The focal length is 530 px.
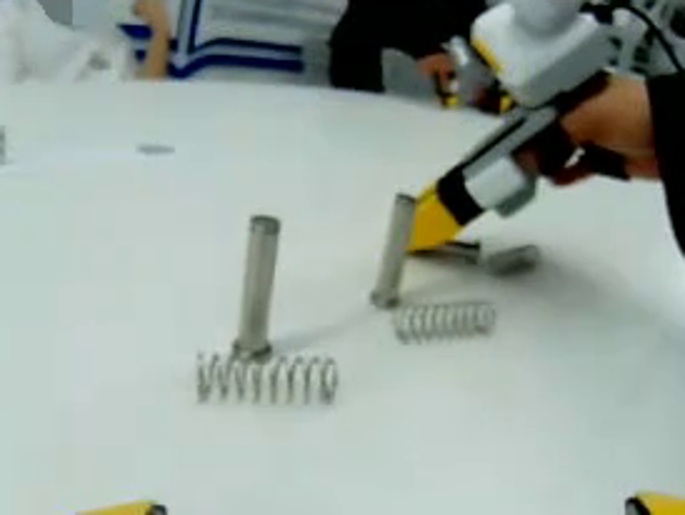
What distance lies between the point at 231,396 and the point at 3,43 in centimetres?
122.2

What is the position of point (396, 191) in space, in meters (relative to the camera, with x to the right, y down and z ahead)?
(0.050, -0.062, 0.490)

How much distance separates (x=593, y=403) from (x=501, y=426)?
0.183ft

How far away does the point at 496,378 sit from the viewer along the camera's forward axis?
223mm

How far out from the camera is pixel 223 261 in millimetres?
289

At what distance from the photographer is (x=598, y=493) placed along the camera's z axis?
0.160 m

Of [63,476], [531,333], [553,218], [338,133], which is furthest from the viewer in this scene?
[338,133]

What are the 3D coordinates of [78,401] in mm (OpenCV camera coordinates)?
(-94, 50, 166)

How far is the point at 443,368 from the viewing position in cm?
22.7

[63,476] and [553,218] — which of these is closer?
[63,476]

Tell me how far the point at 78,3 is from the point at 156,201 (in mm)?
1133

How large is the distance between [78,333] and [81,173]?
23.7 cm

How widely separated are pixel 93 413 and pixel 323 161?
0.418 metres

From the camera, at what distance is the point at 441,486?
0.160m

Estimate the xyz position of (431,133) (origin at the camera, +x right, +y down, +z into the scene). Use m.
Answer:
(0.150, -0.212, 0.880)

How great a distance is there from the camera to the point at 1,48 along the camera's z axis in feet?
3.190

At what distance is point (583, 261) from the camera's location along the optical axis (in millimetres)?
395

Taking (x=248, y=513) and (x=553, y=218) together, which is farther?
(x=553, y=218)

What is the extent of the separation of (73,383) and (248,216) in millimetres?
205

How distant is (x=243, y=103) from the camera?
0.847m

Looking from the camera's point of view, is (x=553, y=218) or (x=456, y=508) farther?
(x=553, y=218)

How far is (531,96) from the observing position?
0.273 meters

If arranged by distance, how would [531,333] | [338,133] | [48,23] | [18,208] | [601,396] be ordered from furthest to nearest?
[48,23]
[338,133]
[18,208]
[531,333]
[601,396]
